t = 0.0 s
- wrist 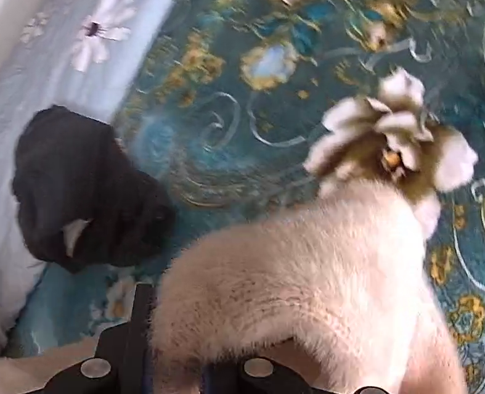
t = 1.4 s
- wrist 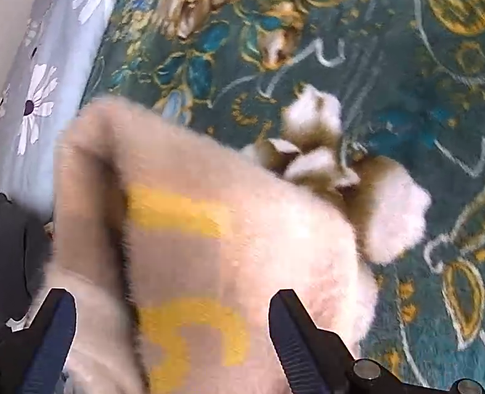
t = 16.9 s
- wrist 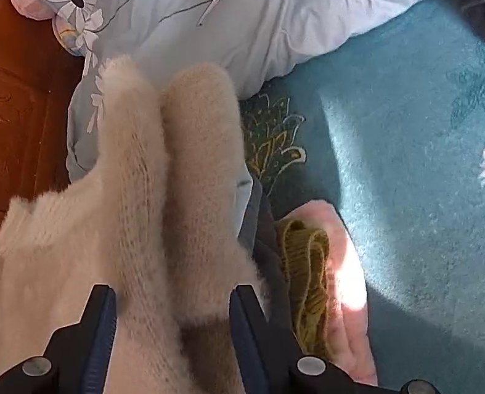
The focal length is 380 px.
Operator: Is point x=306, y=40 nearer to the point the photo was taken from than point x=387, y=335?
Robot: no
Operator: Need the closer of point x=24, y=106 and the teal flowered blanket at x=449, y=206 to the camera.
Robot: the teal flowered blanket at x=449, y=206
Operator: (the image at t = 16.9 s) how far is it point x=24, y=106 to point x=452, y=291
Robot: about 34.3 in
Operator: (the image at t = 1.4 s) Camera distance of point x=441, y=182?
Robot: about 6.8 in
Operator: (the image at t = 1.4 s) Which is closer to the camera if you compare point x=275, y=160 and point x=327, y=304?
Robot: point x=327, y=304
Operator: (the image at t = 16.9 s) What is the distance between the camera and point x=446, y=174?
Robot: about 12.4 in
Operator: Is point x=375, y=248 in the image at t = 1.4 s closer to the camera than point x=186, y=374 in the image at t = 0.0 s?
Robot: no
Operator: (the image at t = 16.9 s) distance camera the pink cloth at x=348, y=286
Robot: about 12.6 in
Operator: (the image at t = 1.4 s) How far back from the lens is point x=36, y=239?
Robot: about 17.3 in
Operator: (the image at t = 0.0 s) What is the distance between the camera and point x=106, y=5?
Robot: about 26.5 in
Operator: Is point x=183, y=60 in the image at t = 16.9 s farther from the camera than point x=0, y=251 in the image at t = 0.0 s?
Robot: no
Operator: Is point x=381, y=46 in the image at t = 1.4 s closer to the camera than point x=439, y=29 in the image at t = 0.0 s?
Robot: yes
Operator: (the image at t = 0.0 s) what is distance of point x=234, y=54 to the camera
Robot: about 19.2 in
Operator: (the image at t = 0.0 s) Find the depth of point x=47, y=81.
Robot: about 30.5 in
